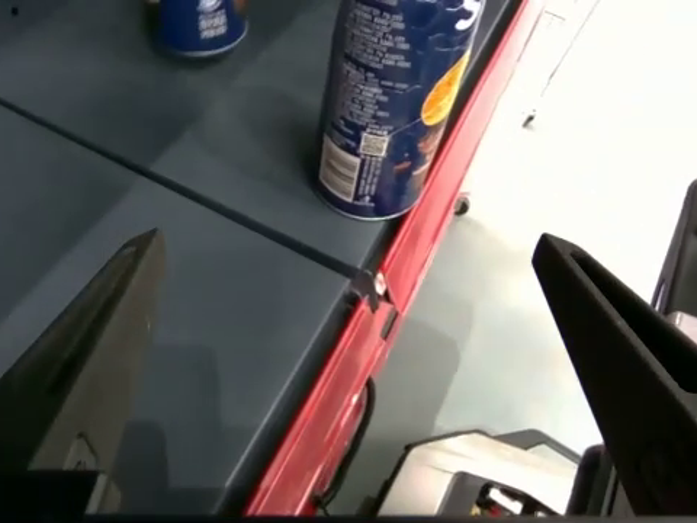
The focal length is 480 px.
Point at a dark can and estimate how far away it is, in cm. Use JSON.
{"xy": [402, 38], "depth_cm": 18.4}
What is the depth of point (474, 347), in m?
1.273
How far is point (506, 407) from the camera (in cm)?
118.9
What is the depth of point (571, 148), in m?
1.709
